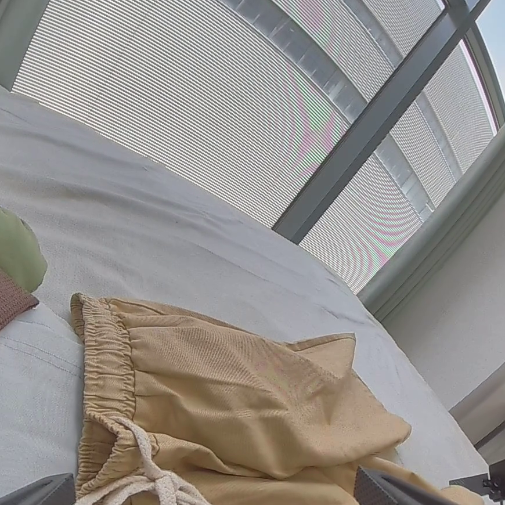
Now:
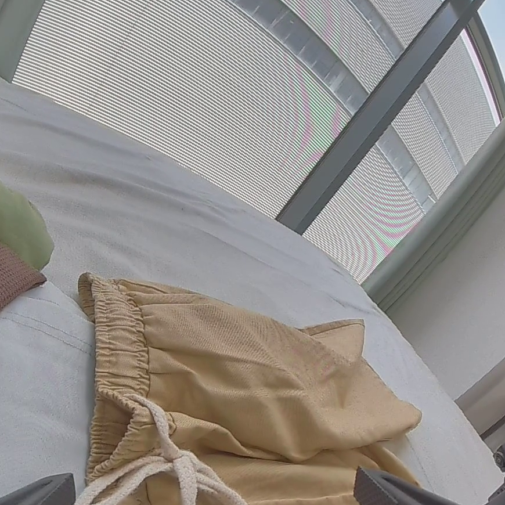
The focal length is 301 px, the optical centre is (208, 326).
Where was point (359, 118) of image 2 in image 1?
[357, 126]
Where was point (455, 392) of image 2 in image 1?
[451, 401]
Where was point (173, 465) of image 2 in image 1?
[155, 484]
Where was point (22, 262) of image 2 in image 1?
[15, 285]
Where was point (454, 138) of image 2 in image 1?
[452, 147]
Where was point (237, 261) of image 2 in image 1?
[229, 275]
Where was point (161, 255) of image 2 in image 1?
[154, 271]
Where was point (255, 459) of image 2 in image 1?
[237, 476]
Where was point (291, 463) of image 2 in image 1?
[273, 480]
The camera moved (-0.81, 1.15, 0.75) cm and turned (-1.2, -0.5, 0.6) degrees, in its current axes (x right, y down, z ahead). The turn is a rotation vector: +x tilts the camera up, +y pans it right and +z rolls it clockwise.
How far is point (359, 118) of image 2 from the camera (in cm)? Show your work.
Same point in image 1: (357, 126)
Lens distortion: too large to triangulate
Depth: about 117.5 cm
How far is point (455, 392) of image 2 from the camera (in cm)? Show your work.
Same point in image 1: (451, 401)
Lens distortion: too large to triangulate
Depth: about 155.0 cm
